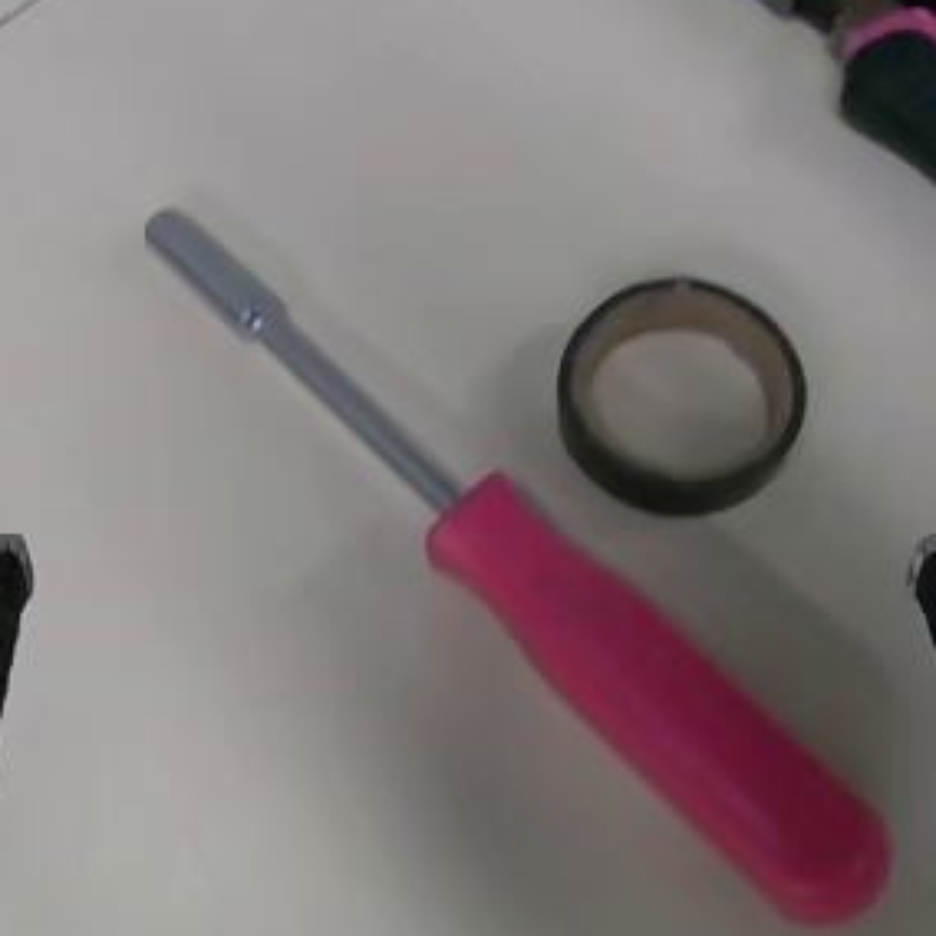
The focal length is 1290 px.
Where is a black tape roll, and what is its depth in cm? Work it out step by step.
Pixel: (667, 301)
Opposite edges: (572, 343), (787, 451)
Apparent size = sqrt((787 - 572)**2 + (451 - 343)**2) = 241 px
True size ~ 4.1 cm
Distance = focal length * true size / apparent size = 1290 * 4.1 / 241 = 21.9 cm
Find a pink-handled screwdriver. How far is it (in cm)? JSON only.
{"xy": [614, 660], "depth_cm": 19.7}
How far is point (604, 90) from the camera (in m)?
0.260
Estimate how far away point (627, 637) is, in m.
0.199
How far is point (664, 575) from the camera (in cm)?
21.7
